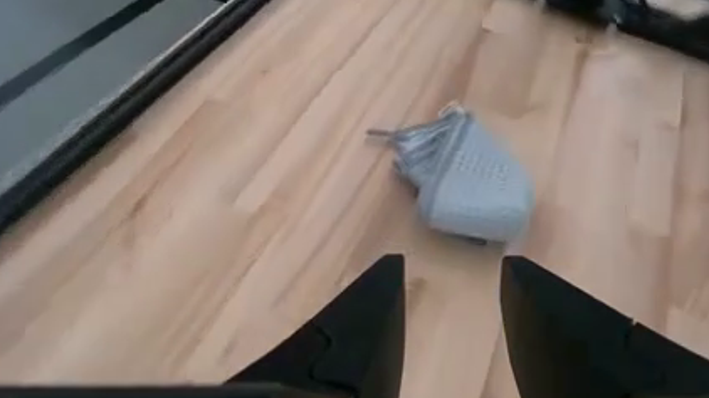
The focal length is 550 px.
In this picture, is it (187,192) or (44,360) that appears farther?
(187,192)

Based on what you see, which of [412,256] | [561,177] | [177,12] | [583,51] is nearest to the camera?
[412,256]

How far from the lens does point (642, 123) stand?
0.611m

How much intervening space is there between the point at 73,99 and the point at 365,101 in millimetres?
1384

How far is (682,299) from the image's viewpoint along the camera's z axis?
467 millimetres

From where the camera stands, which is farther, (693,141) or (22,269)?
(693,141)

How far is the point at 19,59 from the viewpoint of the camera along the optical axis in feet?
5.734

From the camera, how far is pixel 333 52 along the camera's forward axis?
625 mm

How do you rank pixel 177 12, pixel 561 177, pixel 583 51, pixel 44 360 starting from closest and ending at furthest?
pixel 44 360 < pixel 561 177 < pixel 583 51 < pixel 177 12

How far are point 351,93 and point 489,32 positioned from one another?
8.91 inches

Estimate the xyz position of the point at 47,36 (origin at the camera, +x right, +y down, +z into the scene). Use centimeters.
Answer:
(-97.9, -52.4, 182.6)

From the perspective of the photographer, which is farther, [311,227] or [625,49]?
[625,49]

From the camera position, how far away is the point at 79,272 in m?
0.432

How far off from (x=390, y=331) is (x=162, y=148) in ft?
1.550

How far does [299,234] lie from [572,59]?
1.433ft

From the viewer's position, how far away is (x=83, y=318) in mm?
410

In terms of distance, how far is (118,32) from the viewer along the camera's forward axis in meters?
1.875

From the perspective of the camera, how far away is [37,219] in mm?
458

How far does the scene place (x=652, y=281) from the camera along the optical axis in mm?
476

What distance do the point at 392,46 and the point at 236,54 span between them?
180 millimetres

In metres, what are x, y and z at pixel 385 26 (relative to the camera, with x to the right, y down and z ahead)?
(0.039, -0.214, 0.669)

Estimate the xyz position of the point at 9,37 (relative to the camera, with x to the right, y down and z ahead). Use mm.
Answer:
(-1082, -509, 1801)
